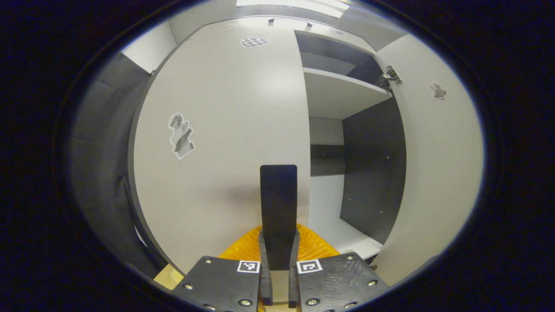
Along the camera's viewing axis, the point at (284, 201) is 4.3 in out.
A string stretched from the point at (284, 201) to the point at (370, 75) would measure 16.9 in.
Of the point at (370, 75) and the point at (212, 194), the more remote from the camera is the point at (370, 75).
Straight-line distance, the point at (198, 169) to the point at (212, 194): 1.5 in.
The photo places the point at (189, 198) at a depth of 5.8 in.
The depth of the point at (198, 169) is 5.9 in.
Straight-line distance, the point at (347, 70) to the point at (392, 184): 16.3 in.
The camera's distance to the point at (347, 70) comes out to 12.9 in.
